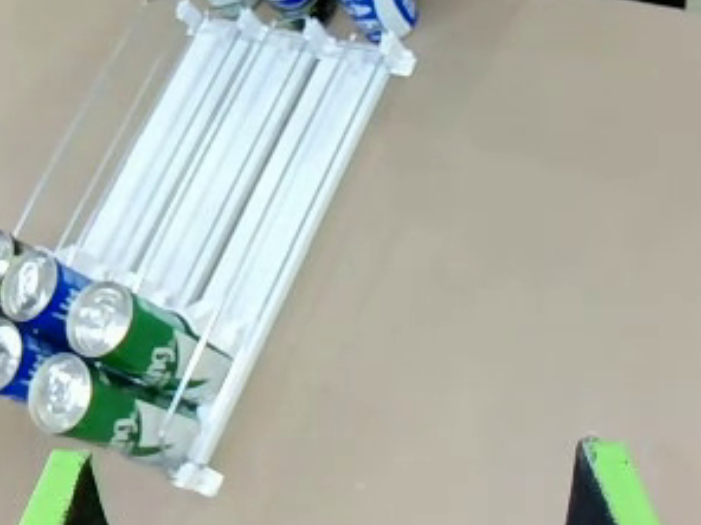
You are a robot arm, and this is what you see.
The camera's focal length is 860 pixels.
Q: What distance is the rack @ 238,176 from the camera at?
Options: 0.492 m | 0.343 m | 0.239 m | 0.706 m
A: 0.706 m
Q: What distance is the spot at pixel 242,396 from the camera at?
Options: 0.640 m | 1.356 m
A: 0.640 m
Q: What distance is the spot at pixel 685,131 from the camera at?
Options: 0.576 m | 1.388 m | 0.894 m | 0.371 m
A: 0.576 m
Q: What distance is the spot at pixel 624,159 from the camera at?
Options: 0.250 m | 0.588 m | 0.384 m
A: 0.588 m
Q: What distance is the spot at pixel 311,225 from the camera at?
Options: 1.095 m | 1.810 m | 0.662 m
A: 0.662 m
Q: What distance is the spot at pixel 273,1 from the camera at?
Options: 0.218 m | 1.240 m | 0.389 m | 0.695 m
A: 0.695 m
